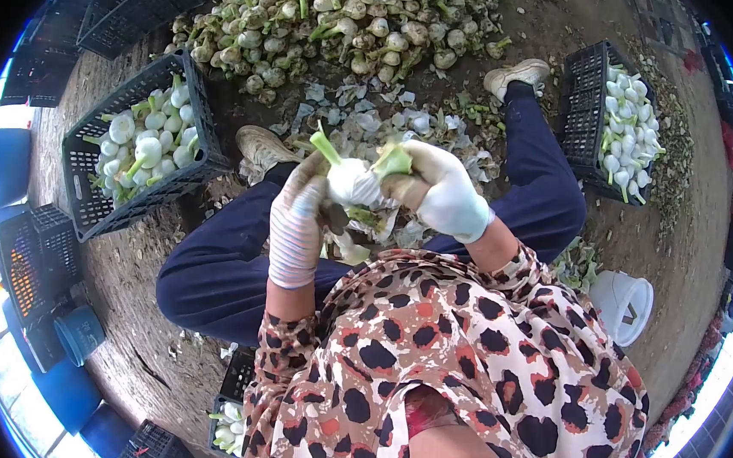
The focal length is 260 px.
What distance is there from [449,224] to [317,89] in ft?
1.851

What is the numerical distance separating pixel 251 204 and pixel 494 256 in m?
0.434

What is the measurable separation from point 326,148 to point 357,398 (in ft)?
0.798

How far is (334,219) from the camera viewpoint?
32.4 centimetres

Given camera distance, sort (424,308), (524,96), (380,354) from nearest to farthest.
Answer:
1. (380,354)
2. (424,308)
3. (524,96)

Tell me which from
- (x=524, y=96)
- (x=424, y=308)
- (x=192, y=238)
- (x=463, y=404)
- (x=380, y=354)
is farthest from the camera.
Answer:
(x=524, y=96)

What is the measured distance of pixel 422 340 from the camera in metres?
0.238

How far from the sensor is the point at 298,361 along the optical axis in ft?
1.002

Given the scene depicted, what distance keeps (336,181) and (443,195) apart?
0.115m

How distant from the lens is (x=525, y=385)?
0.503ft

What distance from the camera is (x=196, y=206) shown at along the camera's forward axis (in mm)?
656

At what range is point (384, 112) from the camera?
0.637 meters

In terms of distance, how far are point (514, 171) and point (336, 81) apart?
50.4 centimetres

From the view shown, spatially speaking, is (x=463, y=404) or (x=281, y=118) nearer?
(x=463, y=404)

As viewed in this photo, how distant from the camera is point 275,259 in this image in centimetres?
29.3

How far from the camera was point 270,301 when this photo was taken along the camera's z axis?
0.303 meters

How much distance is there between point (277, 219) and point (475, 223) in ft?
0.708

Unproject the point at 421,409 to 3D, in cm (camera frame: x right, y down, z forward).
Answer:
(4.9, 15.8, 18.9)

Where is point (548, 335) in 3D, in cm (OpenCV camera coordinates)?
(16.6, 9.4, 18.2)

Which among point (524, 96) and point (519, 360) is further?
point (524, 96)

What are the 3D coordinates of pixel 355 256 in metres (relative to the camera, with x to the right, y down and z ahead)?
(-0.029, 0.070, 0.674)

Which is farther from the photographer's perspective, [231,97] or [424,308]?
[231,97]

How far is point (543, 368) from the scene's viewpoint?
16.0 centimetres
